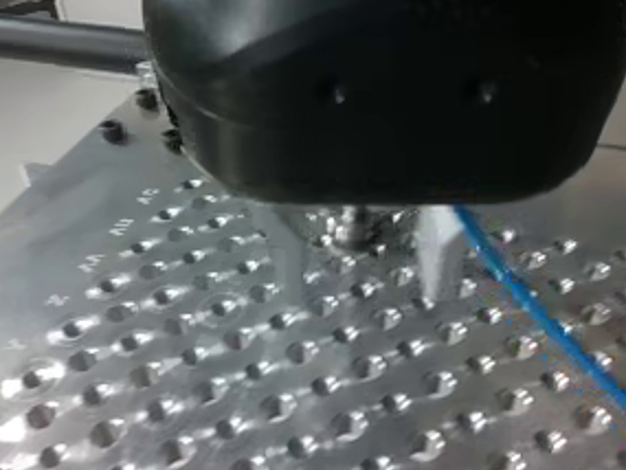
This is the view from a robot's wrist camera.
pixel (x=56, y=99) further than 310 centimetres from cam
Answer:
no
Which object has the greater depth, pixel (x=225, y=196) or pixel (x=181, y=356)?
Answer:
pixel (x=225, y=196)
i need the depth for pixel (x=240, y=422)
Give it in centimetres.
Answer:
18.1 centimetres
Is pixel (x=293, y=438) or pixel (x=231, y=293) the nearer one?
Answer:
pixel (x=293, y=438)
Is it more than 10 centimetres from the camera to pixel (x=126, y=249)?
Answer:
yes
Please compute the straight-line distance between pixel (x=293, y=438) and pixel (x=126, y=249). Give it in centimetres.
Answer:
10.0 centimetres
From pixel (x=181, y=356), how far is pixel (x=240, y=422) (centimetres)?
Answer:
3.0 centimetres
